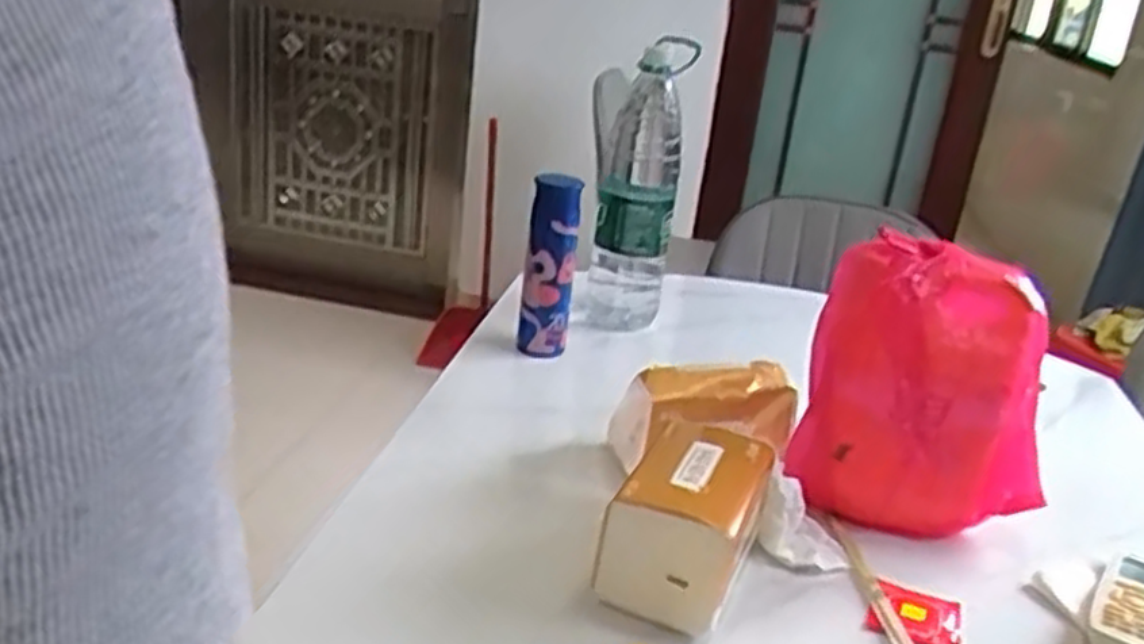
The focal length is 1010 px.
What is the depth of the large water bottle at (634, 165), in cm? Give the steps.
Edges: (660, 38), (611, 331)
Physical span ≈ 33.7 cm
Span in pixels = √((660 − 611)² + (331 − 38)²) = 297 px
Distance = focal length × physical span / span in pixels = 1010 × 33.7 / 297 = 114.6 cm
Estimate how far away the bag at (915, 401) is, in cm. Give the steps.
Edges: (915, 236), (915, 537)
Physical span ≈ 24.9 cm
Span in pixels = 537 − 236 = 301 px
Distance = focal length × physical span / span in pixels = 1010 × 24.9 / 301 = 83.6 cm
